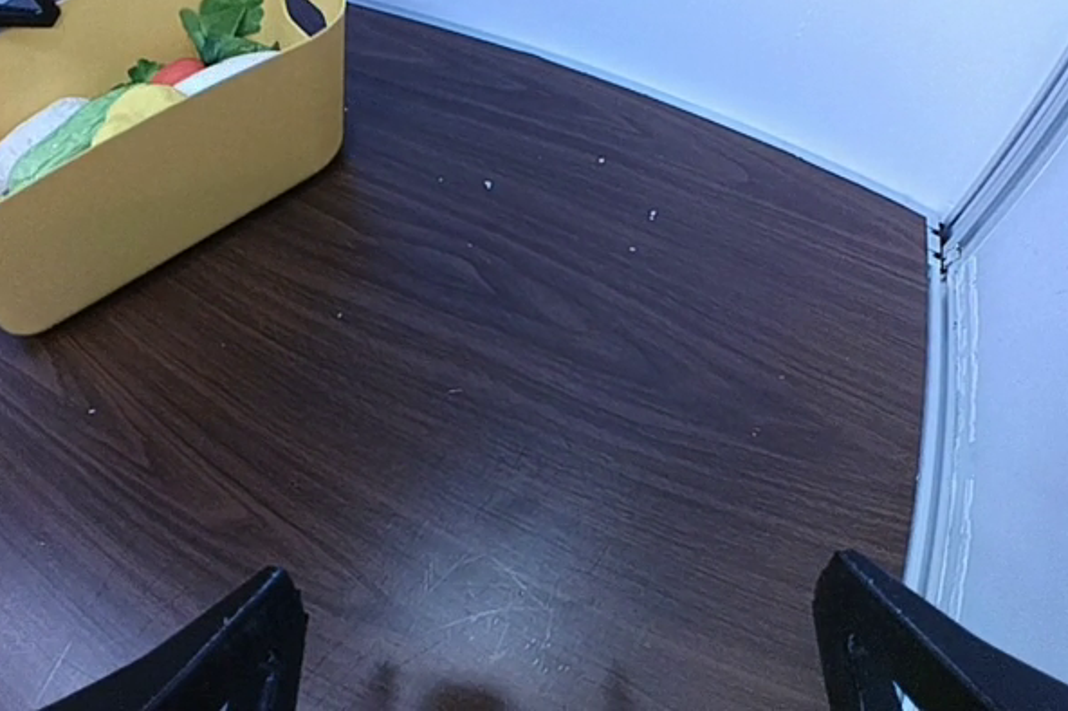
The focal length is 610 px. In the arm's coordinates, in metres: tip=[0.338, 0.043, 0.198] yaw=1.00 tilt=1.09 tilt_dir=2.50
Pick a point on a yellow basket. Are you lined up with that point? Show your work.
Yellow basket: at (184, 174)
Where the gripper would land if lowered vertically: (507, 657)
Gap right in the image ≈ -0.187 m
Gap up in the image ≈ 0.208 m
Image right, in the arm's axes = (cos(yaw), sin(yaw)) = (cos(1.00), sin(1.00)) = (0.540, 0.841)
Image up, in the arm's axes = (-sin(yaw), cos(yaw)) = (-0.841, 0.540)
Move = gap right × image right + gap up × image up = -0.187 × (0.540, 0.841) + 0.208 × (-0.841, 0.540) = (-0.276, -0.045) m
Target = tip + move = (0.338, 0.043) + (-0.276, -0.045) = (0.062, -0.002) m
Length of the move = √((-0.276)² + (-0.045)²) = 0.280 m
Lined up (within 0.02 m)? 0.280 ≥ 0.02, so no
